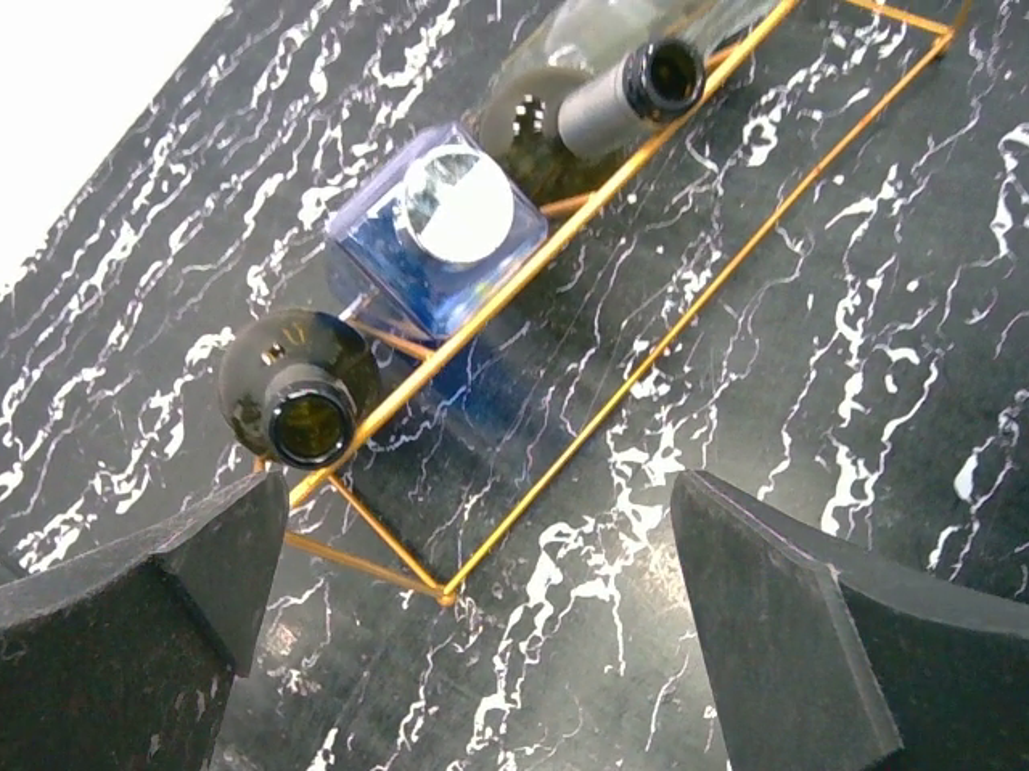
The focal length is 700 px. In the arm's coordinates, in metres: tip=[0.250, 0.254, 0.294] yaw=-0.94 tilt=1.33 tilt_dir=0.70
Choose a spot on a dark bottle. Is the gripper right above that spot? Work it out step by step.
Dark bottle: at (293, 408)
Where the gripper would land: (603, 629)
Gap right in the image ≈ -0.066 m
Gap up in the image ≈ 0.042 m
Image right, in the arm's axes = (cos(yaw), sin(yaw)) = (cos(-0.94), sin(-0.94)) = (0.590, -0.808)
Image up, in the arm's axes = (-sin(yaw), cos(yaw)) = (0.808, 0.590)
Move = gap right · image right + gap up · image up = -0.066 · (0.590, -0.808) + 0.042 · (0.808, 0.590) = (-0.005, 0.078) m
Target = tip + move = (0.250, 0.254) + (-0.005, 0.078) = (0.245, 0.332) m
Length of the move = √((-0.005)² + 0.078²) = 0.078 m
Lined up (within 0.02 m)? 0.078 ≥ 0.02, so no
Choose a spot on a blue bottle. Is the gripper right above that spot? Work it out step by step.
Blue bottle: at (436, 232)
Where the gripper would land: (603, 629)
Gap right in the image ≈ -0.010 m
Gap up in the image ≈ 0.079 m
Image right, in the arm's axes = (cos(yaw), sin(yaw)) = (cos(-0.94), sin(-0.94)) = (0.590, -0.808)
Image up, in the arm's axes = (-sin(yaw), cos(yaw)) = (0.808, 0.590)
Move = gap right · image right + gap up · image up = -0.010 · (0.590, -0.808) + 0.079 · (0.808, 0.590) = (0.058, 0.055) m
Target = tip + move = (0.250, 0.254) + (0.058, 0.055) = (0.308, 0.309) m
Length of the move = √(0.058² + 0.055²) = 0.080 m
Lined up (within 0.02 m)? 0.080 ≥ 0.02, so no
